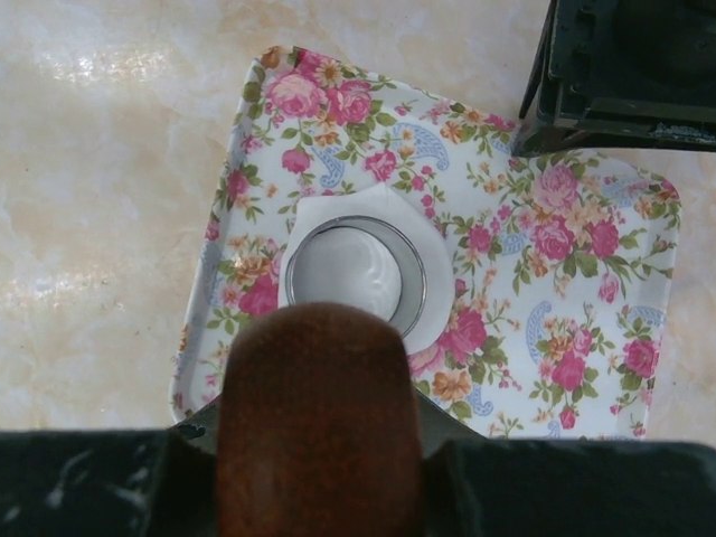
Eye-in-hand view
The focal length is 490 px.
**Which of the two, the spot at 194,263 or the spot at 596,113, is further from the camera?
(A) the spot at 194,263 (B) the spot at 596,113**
A

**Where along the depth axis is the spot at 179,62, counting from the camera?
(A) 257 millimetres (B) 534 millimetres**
A

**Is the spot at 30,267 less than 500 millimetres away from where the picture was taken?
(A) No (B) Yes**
B

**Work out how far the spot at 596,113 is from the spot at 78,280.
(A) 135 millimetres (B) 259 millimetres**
B

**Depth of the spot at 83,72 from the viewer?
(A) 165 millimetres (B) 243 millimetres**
B

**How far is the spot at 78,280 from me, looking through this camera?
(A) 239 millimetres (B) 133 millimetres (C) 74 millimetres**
A

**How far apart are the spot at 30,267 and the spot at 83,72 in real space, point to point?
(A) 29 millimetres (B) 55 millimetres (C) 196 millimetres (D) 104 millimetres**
D

